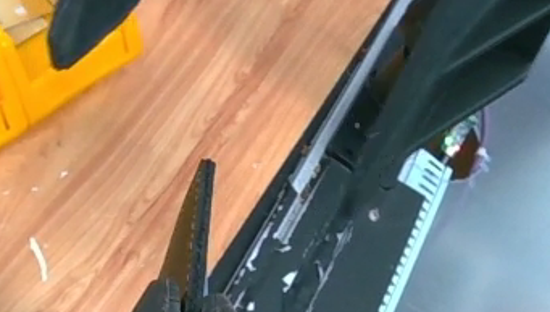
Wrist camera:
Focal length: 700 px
Operator: How much distance separates the camera from pixel (252, 67) (centimeters)?
Robot: 65.1 centimeters
Operator: Depth of pixel (323, 113) from the viewer (centimeters)?
Robot: 66.1 centimeters
Operator: Does the camera see pixel (2, 5) from a shorter distance than pixel (416, 134)? (Y/N)
Robot: N
Operator: Estimate depth: pixel (5, 88). (Unit: centimeters)
Robot: 47.1 centimeters
Operator: Determine whether pixel (276, 154) is located at a distance greater than 30 centimeters from the camera. (Y/N)
Robot: Y
Operator: Report the depth value at pixel (186, 299). (Unit: centimeters)
Robot: 13.4 centimeters
Operator: What is the direct line distance between pixel (323, 113) and pixel (252, 67) (centimeters)?
Robot: 7.9 centimeters
